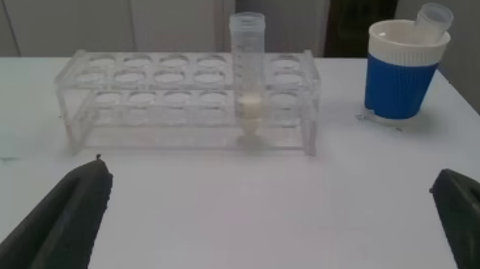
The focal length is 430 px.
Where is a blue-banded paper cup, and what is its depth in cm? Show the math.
Pixel: (400, 62)
Endpoints: (403, 121), (410, 21)
Size in the image = √((410 - 403)² + (121 - 21)²) = 100 px
Real size ≈ 10.4 cm
Depth = focal length × real size / size in the image = 430 × 10.4 / 100 = 44.7 cm
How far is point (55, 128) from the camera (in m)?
0.455
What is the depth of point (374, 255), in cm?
31.3
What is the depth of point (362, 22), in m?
2.709
